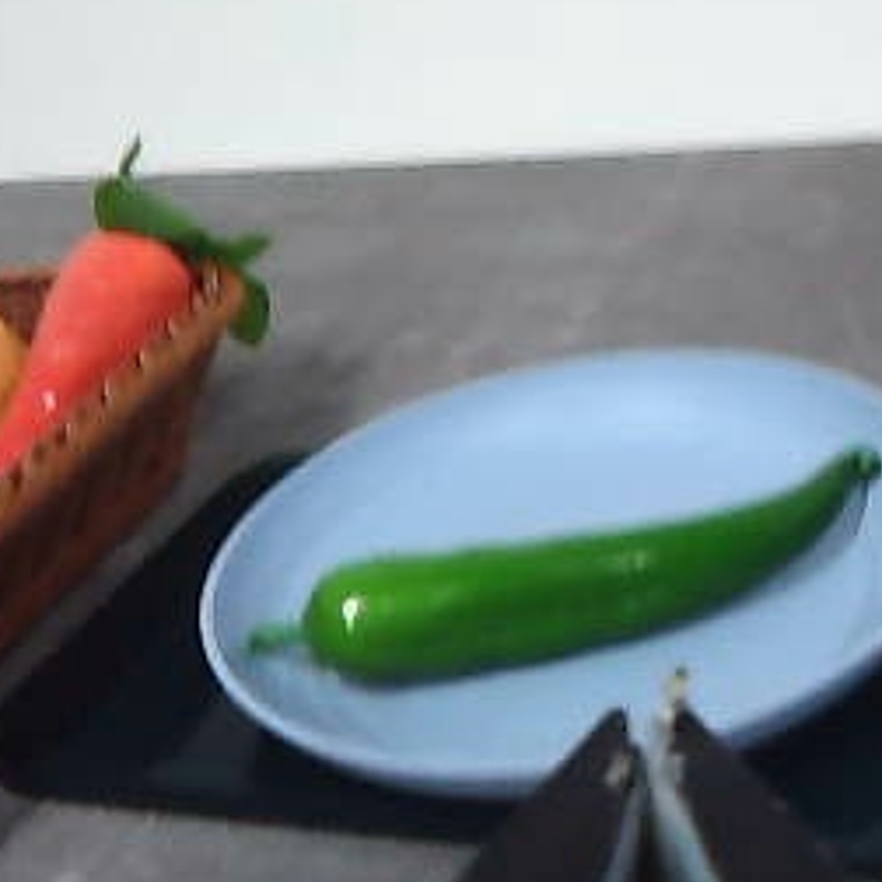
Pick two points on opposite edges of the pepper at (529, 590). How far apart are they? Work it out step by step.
Actual size ≈ 15.7 cm
Opposite edges: (251, 652), (839, 523)
Size in pixels = √((839 − 251)² + (652 − 523)²) = 602 px
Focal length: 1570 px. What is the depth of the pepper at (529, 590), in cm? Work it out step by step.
Distance from the camera = focal length × actual size ÷ size in pixels = 1570 × 15.7 ÷ 602 = 40.9 cm
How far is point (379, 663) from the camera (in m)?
0.39
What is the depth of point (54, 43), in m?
0.84
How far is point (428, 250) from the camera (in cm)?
70.4
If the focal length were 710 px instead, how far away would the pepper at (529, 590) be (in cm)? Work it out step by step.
Distance from the camera = focal length × actual size ÷ size in pixels = 710 × 15.7 ÷ 602 = 18.5 cm
